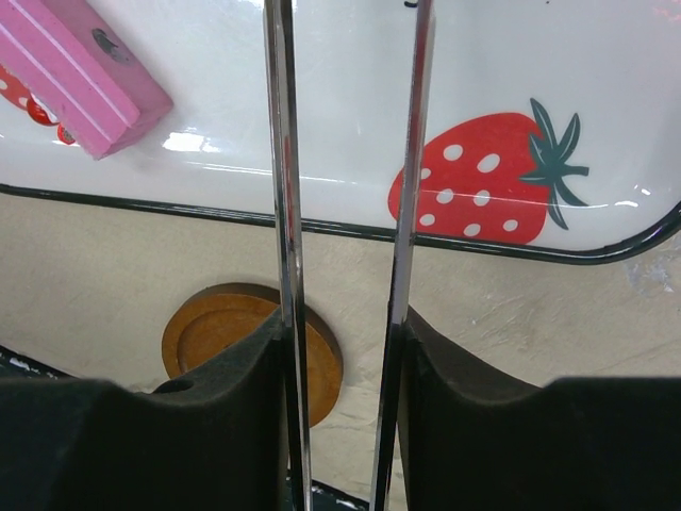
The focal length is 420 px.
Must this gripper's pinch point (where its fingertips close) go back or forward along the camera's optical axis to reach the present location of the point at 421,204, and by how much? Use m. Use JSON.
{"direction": "forward", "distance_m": 0.043}

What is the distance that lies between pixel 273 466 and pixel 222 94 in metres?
0.156

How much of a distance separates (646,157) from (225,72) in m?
0.183

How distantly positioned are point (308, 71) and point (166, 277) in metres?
0.139

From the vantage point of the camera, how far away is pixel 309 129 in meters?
0.187

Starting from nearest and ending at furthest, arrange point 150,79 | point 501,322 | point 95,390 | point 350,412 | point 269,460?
point 95,390 < point 269,460 < point 150,79 < point 501,322 < point 350,412

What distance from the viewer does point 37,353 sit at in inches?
11.07

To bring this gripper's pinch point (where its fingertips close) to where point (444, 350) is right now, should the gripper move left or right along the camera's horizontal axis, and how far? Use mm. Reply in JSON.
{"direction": "right", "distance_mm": 23}

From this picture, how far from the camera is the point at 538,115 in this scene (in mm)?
173

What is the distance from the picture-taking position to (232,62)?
177 millimetres

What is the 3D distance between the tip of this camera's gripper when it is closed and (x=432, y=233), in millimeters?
63

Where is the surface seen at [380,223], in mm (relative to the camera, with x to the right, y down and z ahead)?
(15, -17, 192)

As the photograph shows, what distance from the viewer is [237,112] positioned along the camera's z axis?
0.613 ft

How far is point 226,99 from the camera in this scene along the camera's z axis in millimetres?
185

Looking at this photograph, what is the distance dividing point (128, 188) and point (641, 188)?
23.3 centimetres

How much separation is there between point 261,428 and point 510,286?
0.562 feet

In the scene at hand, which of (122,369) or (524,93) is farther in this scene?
(122,369)

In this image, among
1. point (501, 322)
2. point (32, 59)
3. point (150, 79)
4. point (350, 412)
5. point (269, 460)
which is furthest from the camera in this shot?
point (350, 412)

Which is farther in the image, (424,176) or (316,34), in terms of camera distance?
(424,176)

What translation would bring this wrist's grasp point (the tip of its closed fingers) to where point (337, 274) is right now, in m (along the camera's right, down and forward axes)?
(-0.004, -0.009, 0.074)

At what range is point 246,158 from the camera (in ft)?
0.642

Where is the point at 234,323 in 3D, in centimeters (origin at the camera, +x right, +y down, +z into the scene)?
(-6.4, 3.5, 23.6)

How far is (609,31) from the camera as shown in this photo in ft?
0.512

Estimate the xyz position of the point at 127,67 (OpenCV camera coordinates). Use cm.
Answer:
(-9.1, -8.0, 17.1)

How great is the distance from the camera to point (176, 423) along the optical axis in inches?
1.81

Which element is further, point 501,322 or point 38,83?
point 501,322
